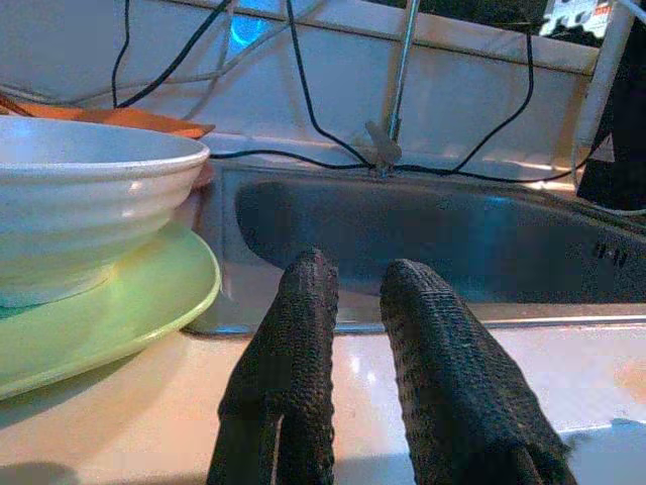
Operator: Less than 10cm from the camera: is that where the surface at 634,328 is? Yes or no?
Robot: No.
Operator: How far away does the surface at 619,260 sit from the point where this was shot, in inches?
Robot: 19.0in.
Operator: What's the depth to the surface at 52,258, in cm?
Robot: 14.4cm.
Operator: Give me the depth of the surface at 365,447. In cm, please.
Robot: 12.8cm.
